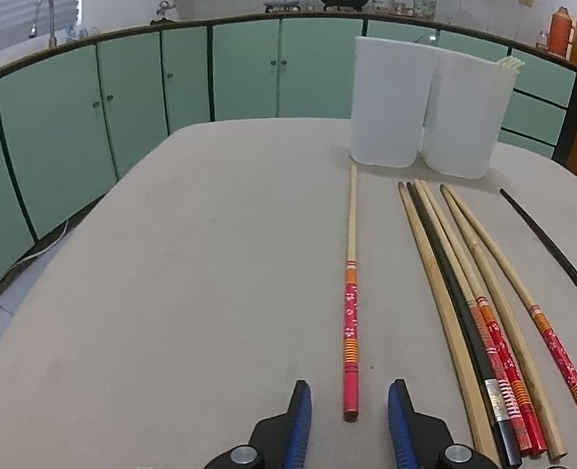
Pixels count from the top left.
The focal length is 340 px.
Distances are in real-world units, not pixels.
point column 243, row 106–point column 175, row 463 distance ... 7.0 feet
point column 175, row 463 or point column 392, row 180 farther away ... point column 392, row 180
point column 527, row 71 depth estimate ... 4.1 feet
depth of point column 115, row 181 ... 4.8 feet
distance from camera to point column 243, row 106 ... 6.7 feet
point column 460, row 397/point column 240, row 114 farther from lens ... point column 240, row 114
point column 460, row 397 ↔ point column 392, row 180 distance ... 0.7 feet
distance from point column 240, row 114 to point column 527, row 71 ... 5.4 feet
